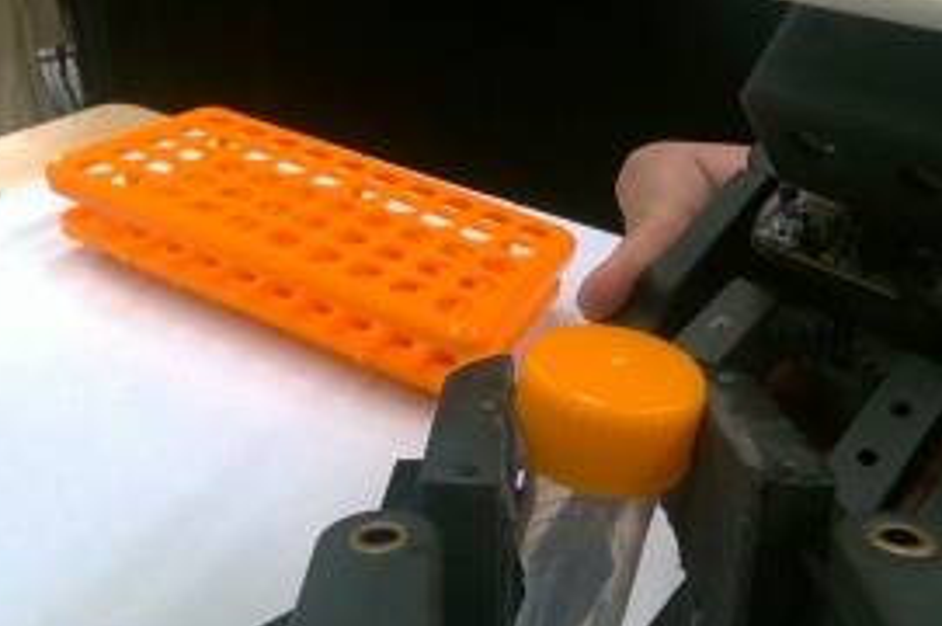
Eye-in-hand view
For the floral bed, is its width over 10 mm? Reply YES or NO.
This photo doesn't show any floral bed.

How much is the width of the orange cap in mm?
Approximately 23 mm.

